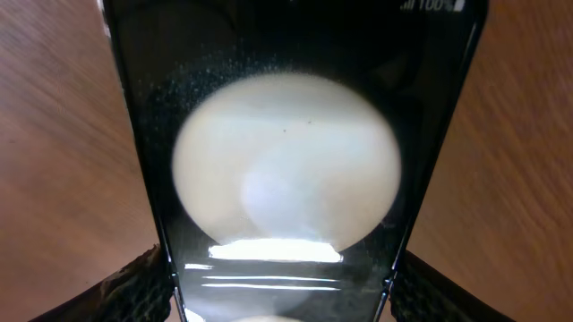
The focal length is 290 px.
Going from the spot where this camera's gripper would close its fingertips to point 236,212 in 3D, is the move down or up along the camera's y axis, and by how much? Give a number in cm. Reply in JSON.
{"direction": "up", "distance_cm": 1.9}

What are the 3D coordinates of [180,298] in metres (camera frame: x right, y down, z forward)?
(-0.038, 0.048, 0.102)

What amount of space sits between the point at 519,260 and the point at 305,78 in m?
0.239

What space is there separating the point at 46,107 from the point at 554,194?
0.302 metres

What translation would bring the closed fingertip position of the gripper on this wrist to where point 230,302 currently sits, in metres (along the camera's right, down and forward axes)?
(-0.020, 0.018, 0.011)

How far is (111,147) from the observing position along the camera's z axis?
0.165 meters

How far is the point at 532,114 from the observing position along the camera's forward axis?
0.504 ft

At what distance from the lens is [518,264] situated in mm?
214

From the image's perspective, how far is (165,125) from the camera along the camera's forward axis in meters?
0.071

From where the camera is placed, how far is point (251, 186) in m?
0.079

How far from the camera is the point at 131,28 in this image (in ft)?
0.203

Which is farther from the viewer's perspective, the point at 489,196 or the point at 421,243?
the point at 421,243

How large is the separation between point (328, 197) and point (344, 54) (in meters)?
0.037

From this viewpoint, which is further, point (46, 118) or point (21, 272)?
point (21, 272)

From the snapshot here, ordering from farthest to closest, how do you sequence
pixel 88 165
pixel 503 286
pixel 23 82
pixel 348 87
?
pixel 503 286 → pixel 88 165 → pixel 23 82 → pixel 348 87

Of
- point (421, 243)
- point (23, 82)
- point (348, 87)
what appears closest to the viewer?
point (348, 87)

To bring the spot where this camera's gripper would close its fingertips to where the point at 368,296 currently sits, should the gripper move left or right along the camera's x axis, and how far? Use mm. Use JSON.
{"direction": "right", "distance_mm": 29}

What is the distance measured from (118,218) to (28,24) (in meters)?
0.118

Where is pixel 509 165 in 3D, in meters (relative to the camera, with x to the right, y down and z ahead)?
(0.132, 0.002, 0.170)

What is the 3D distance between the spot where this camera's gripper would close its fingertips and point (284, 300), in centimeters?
1.9

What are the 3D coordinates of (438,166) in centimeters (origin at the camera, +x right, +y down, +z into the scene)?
(8.9, 0.3, 17.1)

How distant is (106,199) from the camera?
185 millimetres

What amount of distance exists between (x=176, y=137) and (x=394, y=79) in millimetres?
54

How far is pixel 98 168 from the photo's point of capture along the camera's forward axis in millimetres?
173

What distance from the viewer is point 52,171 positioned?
0.175 metres

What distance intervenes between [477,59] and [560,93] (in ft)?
0.165

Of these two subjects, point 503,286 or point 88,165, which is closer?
point 88,165
